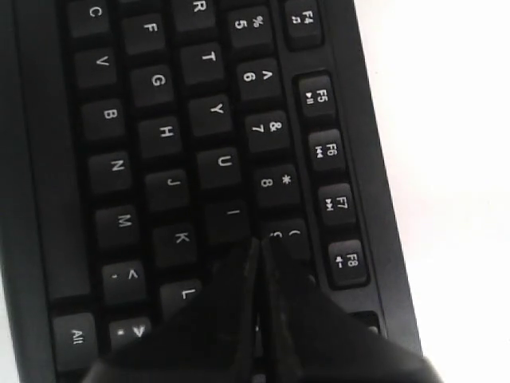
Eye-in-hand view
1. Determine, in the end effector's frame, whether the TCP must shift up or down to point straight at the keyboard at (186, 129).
Up.
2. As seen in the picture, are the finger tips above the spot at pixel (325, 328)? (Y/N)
Y.
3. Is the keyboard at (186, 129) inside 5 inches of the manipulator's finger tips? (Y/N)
Y.
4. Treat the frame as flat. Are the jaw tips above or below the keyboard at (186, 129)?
Below.
